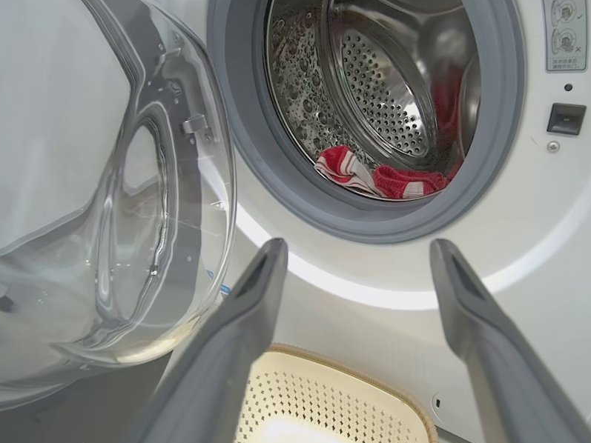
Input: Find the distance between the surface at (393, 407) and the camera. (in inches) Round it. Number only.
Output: 16
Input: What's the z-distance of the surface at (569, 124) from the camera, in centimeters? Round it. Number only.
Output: 22
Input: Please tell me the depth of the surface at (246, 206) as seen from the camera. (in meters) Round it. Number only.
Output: 0.48
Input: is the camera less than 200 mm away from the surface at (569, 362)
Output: No.
